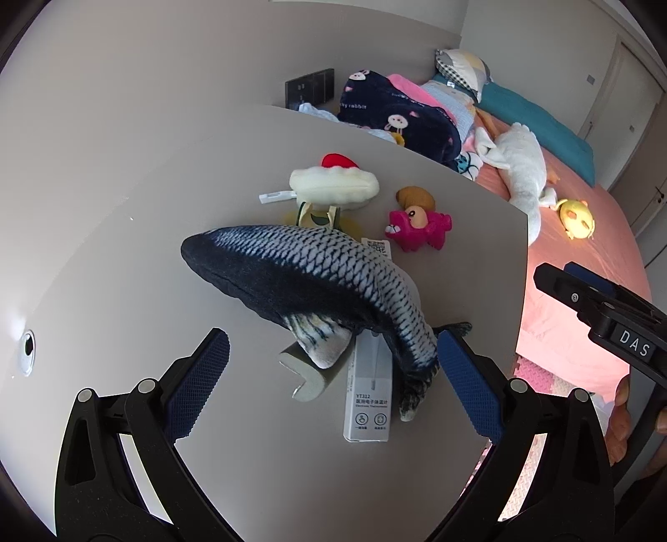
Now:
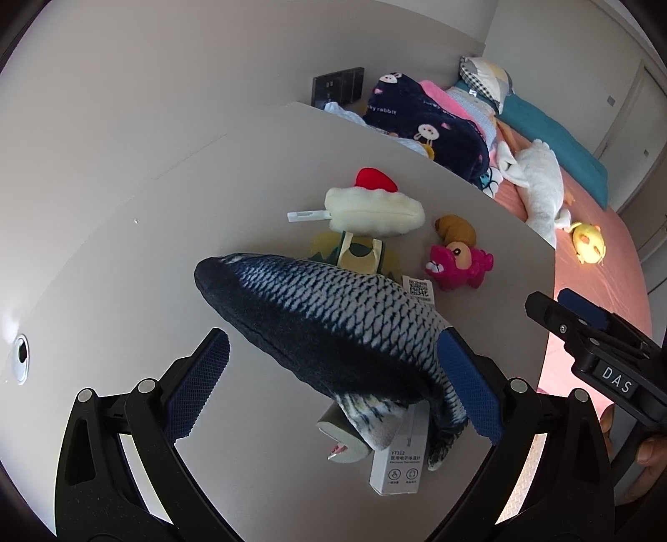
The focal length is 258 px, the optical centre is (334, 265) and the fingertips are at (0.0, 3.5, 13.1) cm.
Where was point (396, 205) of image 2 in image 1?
[351, 178]
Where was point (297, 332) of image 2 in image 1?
[255, 271]
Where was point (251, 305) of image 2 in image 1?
[222, 258]
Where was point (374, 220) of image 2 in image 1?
[332, 192]
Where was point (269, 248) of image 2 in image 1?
[243, 222]
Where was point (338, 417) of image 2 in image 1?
[295, 349]
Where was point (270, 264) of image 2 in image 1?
[239, 228]
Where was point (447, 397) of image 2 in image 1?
[403, 334]
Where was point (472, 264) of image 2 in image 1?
[428, 223]
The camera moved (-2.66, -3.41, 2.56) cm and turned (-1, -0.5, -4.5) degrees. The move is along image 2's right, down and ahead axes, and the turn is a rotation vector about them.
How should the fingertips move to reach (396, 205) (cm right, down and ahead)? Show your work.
In image 1: (351, 178)
Lens distortion: small
Corrected for the turn = (351, 178) rotated by (1, 0.5, 4.5) degrees = (360, 175)
Parallax in x = 360 - 396 = -36 px
Pixels from centre = 360 - 334 = 26 px
Depth = (focal length * move right - pixels from centre * move ahead) / parallax = (258 * (-2.66) - 26 * 2.56) / (-36) = (-686.28 - 66.56) / (-36) = -752.84 / (-36) = 20.9 cm
Right of the camera ~ 5.2 cm
Down from the camera ~ -5.0 cm
Offset = (right, down, depth) - fingertips = (5.2, -5.0, 20.9) - (0.0, 3.5, 13.1) = (5.2, -8.5, 7.8) cm
Between the fingers? no
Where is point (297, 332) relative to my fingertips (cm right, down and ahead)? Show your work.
In image 1: (255, 271)
Lens distortion: small
Corrected for the turn = (255, 271) rotated by (1, 0.5, 4.5) degrees = (257, 260)
Parallax in y = 260 - 332 = -72 px
Pixels from centre = 260 - 265 = -5 px
Depth = (focal length * move down - pixels from centre * move ahead) / parallax = (258 * (-3.41) - (-5) * 2.56) / (-72) = (-879.78 - (-12.8)) / (-72) = -866.98 / (-72) = 12.0 cm
Right of the camera = (x - centre x) * depth / focal length = (297 - 334) * 12.0 / 258 = -1.7 cm
Down from the camera = (y - centre y) * depth / focal length = (332 - 265) * 12.0 / 258 = 3.1 cm
Offset = (right, down, depth) - fingertips = (-1.7, 3.1, 12.0) - (0.0, 3.5, 13.1) = (-1.7, -0.4, -1.1) cm
Between the fingers? yes
